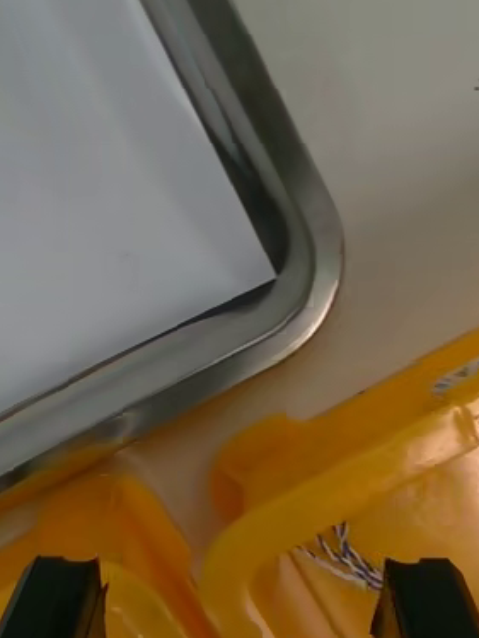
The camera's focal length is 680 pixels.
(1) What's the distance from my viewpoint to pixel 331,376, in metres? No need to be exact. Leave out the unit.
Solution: 0.26
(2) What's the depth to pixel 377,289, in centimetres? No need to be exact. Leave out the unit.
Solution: 25
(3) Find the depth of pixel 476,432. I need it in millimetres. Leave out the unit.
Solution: 195
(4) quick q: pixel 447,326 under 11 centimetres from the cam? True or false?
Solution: false
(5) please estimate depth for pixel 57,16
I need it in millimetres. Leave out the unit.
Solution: 212
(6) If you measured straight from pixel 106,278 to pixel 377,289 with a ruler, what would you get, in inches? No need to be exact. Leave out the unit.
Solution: 4
